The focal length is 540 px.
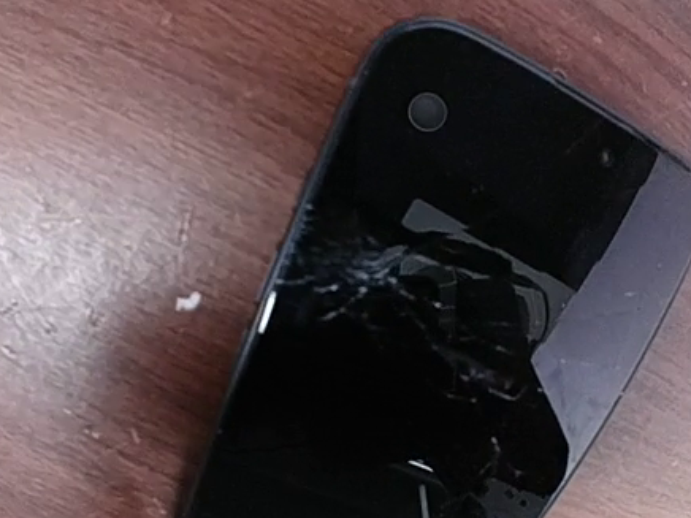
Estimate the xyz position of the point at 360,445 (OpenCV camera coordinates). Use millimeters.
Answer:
(3, 35, 98)

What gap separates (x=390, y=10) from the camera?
0.269 ft

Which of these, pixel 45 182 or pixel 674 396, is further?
pixel 674 396

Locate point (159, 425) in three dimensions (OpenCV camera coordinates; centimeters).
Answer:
(-3.6, 3.1, 9.5)

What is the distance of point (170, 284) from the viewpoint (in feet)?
0.291

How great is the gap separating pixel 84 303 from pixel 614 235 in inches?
3.85

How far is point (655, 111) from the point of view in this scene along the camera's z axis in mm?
91

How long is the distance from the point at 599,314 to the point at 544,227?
23mm

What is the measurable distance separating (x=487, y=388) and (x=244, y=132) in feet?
0.209

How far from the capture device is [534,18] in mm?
85

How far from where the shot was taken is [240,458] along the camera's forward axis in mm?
96

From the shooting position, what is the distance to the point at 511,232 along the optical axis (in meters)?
0.091

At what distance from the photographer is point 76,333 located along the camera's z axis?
89mm

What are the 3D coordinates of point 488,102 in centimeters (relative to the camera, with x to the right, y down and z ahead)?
(2.4, -2.6, 8.5)

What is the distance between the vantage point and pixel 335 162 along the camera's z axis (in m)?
0.084

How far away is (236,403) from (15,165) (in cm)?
5.8

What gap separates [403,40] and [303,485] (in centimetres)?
8.3

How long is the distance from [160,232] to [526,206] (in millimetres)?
63

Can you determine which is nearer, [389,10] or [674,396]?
[389,10]

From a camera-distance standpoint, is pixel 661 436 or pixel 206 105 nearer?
pixel 206 105

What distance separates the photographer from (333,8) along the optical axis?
0.266ft
